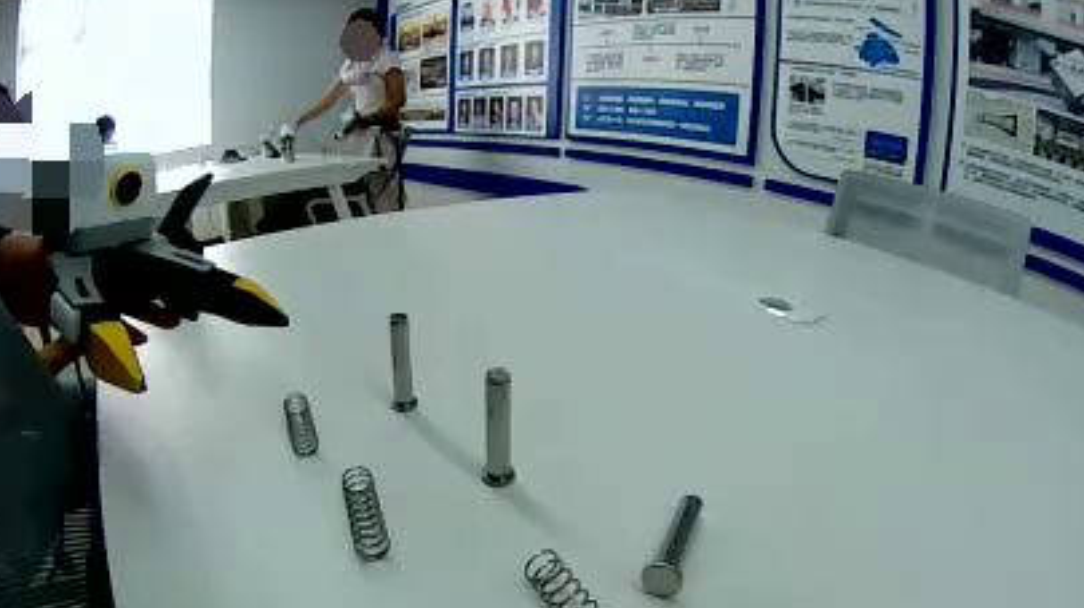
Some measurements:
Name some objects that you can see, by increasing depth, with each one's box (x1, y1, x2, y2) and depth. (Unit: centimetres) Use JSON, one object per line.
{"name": "metal pin", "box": [642, 496, 701, 597], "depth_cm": 20.7}
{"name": "metal spring", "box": [343, 466, 391, 560], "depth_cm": 22.3}
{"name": "metal pin", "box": [482, 367, 517, 487], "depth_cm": 27.4}
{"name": "metal spring", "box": [284, 394, 319, 458], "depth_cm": 29.8}
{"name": "metal pin", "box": [391, 313, 418, 412], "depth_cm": 33.7}
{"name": "white chair", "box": [827, 171, 1030, 297], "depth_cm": 84.0}

